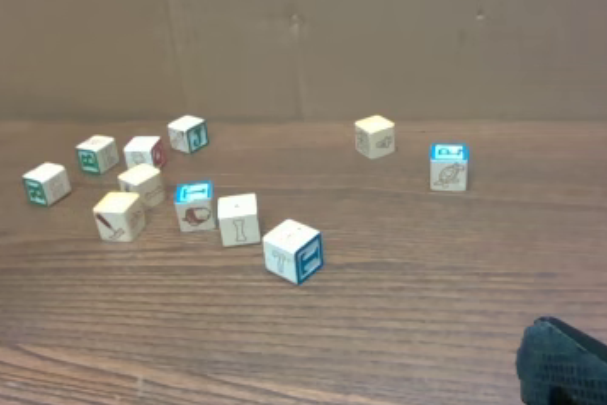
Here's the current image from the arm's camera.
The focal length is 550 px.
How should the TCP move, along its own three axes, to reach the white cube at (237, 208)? Left: 18 mm, down: 159 mm, forward: 304 mm
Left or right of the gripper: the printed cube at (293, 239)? Right
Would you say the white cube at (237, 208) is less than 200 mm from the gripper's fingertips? No
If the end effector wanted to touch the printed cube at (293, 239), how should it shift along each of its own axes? Right: 24 mm, down: 154 mm, forward: 255 mm
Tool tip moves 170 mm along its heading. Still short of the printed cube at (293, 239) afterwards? Yes
